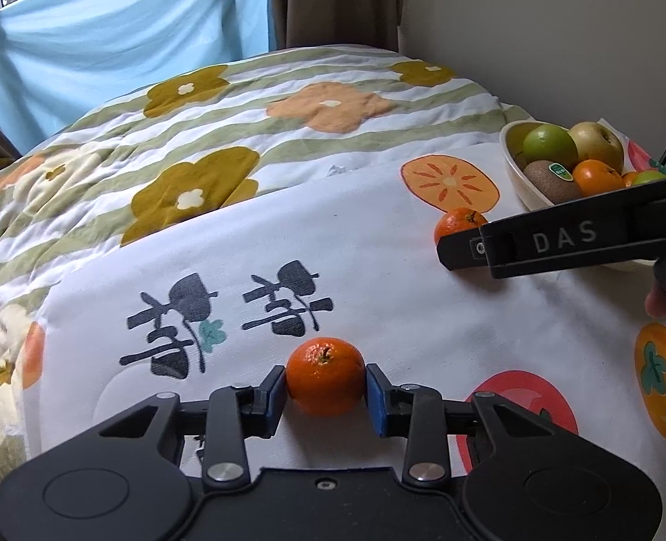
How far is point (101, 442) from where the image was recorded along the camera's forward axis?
0.059 meters

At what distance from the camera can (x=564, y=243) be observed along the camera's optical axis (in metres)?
0.093

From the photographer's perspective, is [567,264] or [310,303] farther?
[310,303]

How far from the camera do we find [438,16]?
3.184 feet

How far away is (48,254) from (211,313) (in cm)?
57.4

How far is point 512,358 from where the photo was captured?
171 mm

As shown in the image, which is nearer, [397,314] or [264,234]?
[397,314]

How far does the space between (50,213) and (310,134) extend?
0.596 metres

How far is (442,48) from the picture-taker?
1.053 metres

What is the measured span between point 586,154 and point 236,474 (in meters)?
0.350

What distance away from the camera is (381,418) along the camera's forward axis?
0.102 meters

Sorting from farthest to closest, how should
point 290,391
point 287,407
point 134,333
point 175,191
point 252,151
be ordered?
1. point 252,151
2. point 175,191
3. point 134,333
4. point 287,407
5. point 290,391

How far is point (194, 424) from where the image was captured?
8.9 centimetres

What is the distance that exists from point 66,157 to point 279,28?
3.132ft

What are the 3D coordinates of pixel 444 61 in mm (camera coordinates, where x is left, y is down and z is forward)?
(-425, -806, 1077)

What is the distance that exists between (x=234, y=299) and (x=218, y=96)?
81.4 cm

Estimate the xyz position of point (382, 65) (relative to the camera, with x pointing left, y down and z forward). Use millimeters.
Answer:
(-156, -651, 934)

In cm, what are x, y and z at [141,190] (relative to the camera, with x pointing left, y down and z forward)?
(36.8, -16.2, 57.6)

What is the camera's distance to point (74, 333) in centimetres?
17.8

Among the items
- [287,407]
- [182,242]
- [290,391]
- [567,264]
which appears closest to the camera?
[567,264]

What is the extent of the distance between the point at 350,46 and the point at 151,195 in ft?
3.158

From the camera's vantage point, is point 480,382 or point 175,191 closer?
point 480,382

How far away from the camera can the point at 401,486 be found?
5.6 cm
